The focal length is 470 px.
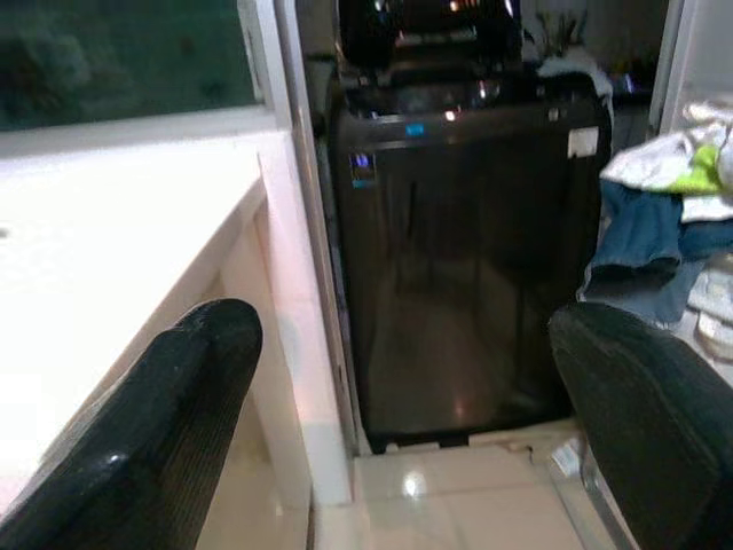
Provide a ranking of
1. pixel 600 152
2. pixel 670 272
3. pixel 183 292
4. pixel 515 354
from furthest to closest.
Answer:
pixel 515 354, pixel 600 152, pixel 670 272, pixel 183 292

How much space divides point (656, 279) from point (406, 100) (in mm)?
522

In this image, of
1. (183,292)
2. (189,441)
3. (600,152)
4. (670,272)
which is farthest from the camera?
(600,152)

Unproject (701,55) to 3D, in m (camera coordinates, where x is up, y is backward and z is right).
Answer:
(0.336, -0.706, 0.506)

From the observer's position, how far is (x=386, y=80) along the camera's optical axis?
0.910 metres

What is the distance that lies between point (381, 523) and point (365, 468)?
126 millimetres

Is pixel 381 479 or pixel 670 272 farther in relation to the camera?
pixel 381 479

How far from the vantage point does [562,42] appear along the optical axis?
110.7 cm

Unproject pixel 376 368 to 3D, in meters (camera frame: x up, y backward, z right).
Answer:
(-0.205, -1.030, 0.013)

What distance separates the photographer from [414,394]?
3.500ft

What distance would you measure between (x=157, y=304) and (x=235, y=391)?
0.315 metres

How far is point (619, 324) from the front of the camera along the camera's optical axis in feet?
0.267

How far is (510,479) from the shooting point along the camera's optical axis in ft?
3.159

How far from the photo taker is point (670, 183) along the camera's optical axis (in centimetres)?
53.2

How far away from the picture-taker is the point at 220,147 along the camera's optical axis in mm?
676

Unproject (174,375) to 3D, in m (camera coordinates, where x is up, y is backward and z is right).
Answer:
(-0.014, -0.067, -0.028)

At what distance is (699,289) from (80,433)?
644mm

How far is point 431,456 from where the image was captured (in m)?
1.034

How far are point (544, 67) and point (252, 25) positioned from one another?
593mm

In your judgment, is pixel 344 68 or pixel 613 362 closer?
pixel 613 362

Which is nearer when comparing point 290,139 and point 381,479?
point 290,139

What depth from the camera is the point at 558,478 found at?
3.120 ft

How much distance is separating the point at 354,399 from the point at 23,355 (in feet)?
2.618
